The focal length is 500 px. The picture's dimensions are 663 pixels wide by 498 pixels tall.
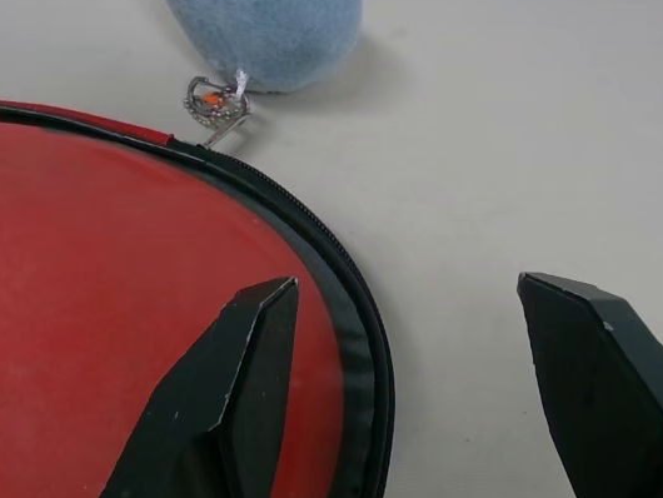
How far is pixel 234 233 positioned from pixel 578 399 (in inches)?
4.29

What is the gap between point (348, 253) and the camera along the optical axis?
177 millimetres

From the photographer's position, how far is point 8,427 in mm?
115

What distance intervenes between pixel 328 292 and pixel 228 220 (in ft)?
0.128

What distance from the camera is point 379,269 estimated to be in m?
0.175

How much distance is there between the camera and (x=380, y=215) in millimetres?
187

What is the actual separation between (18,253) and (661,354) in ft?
0.494

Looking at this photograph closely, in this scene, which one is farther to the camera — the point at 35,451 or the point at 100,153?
the point at 100,153

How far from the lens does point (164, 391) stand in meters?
0.067

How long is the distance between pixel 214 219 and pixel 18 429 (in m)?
0.074

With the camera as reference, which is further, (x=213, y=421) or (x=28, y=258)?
(x=28, y=258)

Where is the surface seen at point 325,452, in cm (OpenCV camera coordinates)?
(-0.1, 5.2, 12.7)

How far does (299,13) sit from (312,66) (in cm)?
2.1

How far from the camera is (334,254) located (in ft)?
0.528

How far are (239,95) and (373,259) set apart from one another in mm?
80

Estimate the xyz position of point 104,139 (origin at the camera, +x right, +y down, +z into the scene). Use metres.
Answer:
(-0.075, -0.037, 0.166)

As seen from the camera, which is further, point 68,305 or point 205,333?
point 68,305

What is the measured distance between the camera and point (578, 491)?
7.6cm

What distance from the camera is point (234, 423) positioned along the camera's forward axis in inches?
2.53

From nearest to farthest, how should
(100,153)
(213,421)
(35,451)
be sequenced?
(213,421), (35,451), (100,153)

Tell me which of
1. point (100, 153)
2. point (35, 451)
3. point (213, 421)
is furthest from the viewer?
point (100, 153)

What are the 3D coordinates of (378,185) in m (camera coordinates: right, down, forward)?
(0.019, -0.025, 0.195)

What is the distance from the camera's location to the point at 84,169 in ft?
0.516
